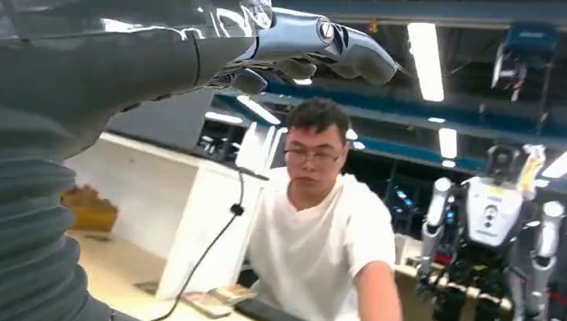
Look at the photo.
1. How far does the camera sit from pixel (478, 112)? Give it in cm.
Approximately 341 cm
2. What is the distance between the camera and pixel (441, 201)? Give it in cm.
Approximately 184 cm
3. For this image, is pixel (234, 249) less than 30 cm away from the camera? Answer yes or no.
No
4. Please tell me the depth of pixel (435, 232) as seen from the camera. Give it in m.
Approximately 1.85 m
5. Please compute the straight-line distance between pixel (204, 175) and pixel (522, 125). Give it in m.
Approximately 3.65 m
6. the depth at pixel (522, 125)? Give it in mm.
Approximately 3205 mm
